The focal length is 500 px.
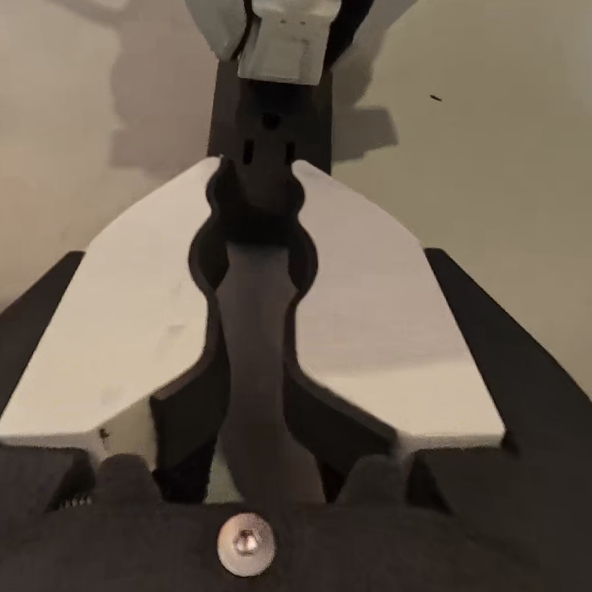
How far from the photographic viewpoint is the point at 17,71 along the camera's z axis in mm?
166

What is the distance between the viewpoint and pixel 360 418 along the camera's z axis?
0.233 feet

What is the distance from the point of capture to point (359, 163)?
6.87 inches

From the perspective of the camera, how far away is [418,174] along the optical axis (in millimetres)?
176

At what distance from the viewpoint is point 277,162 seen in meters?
0.147

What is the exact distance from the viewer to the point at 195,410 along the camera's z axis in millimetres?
74

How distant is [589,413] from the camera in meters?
0.074
